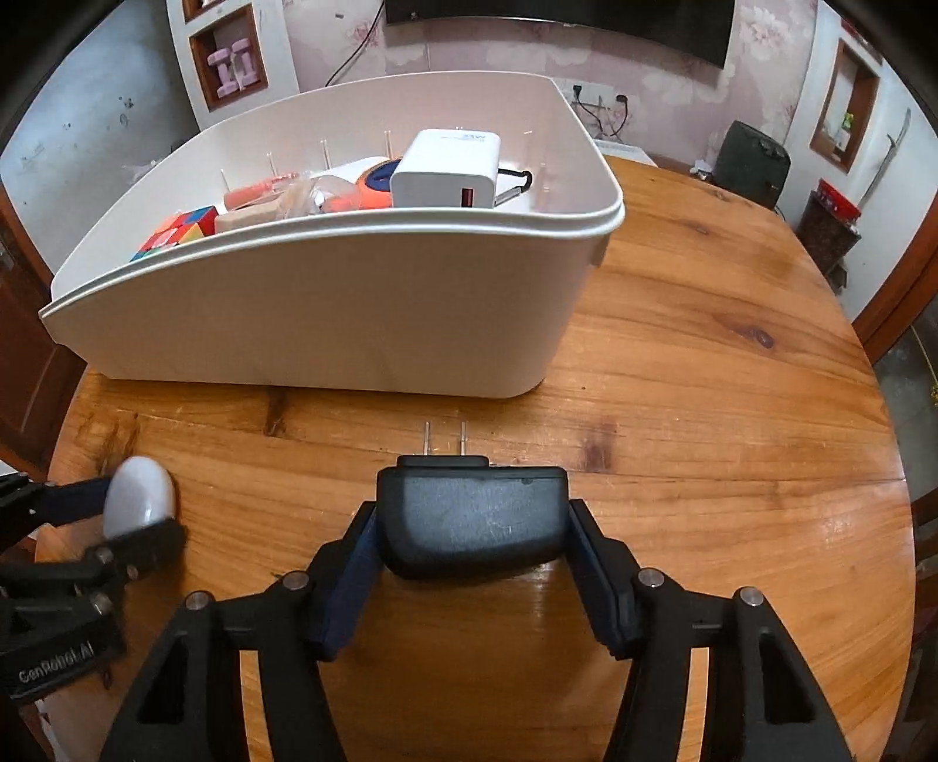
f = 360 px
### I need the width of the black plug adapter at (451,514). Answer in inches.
1.4

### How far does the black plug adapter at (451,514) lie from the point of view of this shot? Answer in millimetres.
97

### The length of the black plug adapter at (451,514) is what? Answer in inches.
2.2

